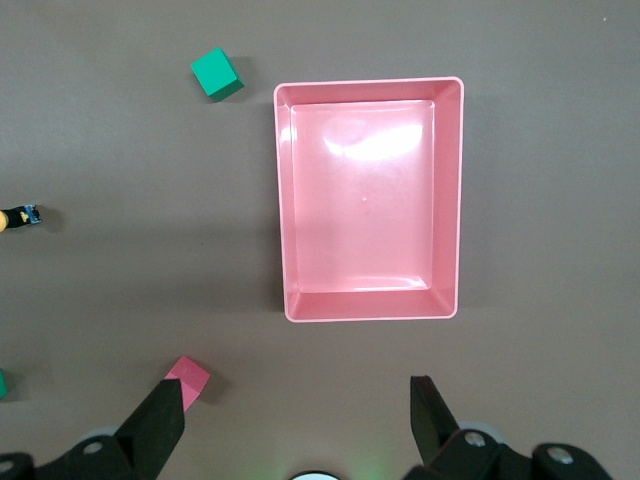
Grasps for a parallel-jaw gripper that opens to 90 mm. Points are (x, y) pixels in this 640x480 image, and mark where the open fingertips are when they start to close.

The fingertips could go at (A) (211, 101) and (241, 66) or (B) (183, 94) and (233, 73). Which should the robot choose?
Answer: A

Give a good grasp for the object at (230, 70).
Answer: [[199, 89], [241, 63]]

